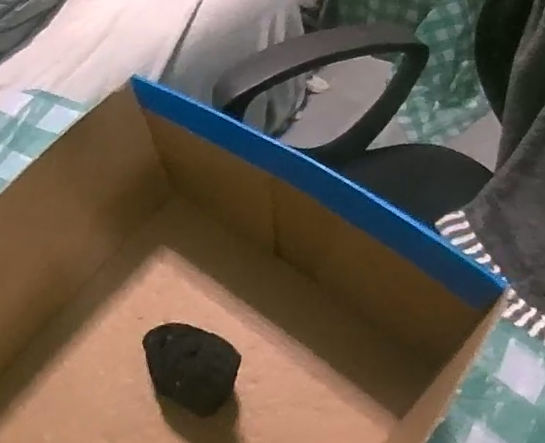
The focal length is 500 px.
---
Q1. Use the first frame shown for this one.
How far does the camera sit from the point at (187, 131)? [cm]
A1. About 27.6 centimeters.

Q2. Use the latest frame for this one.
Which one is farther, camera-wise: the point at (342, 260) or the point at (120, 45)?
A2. The point at (120, 45).

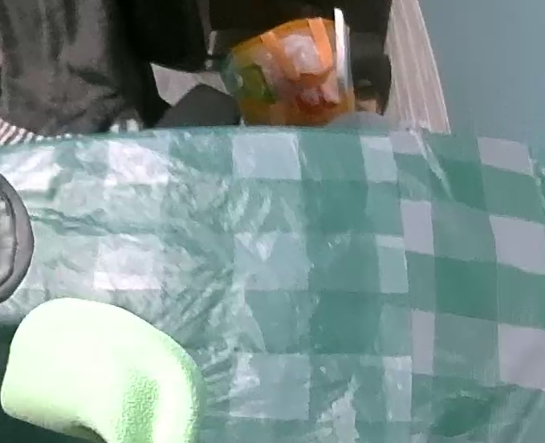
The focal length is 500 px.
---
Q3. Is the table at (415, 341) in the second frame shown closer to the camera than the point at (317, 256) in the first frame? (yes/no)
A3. Yes.

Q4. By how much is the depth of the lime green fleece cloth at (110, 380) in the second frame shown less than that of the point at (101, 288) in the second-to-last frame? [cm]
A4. 21.4 centimeters.

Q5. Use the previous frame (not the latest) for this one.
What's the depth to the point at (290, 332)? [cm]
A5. About 29.6 centimeters.

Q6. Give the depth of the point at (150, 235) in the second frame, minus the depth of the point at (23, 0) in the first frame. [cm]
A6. -61.8 centimeters.

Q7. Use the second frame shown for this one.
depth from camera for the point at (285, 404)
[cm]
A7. About 20.7 centimeters.

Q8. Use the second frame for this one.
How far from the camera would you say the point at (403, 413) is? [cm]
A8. About 20.4 centimeters.

